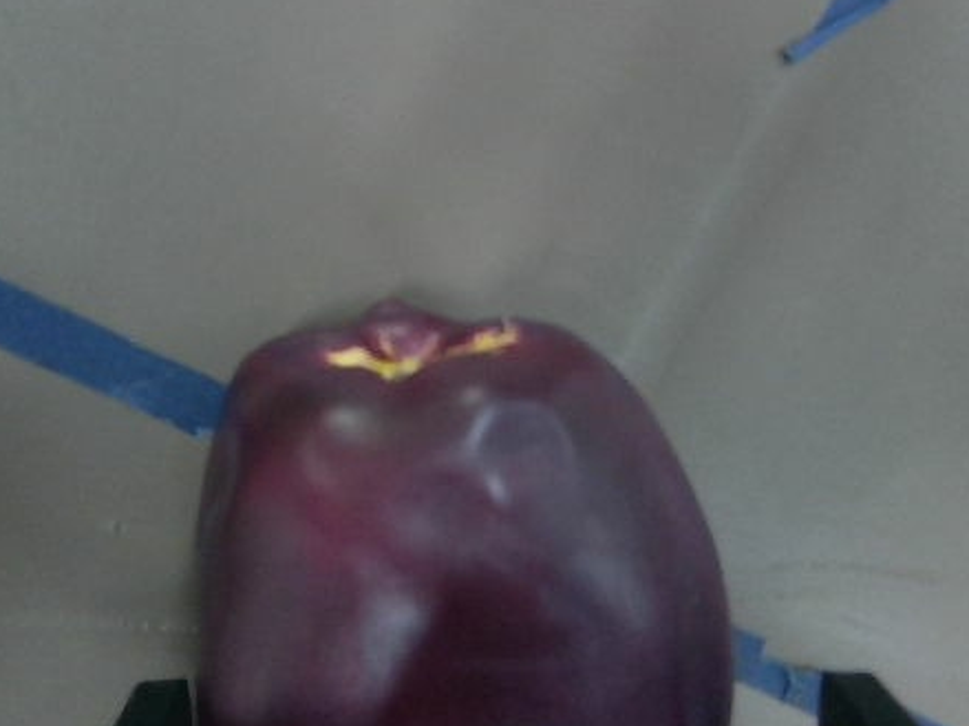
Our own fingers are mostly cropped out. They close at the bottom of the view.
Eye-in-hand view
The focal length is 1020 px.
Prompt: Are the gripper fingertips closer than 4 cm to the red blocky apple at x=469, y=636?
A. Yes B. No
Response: A. Yes

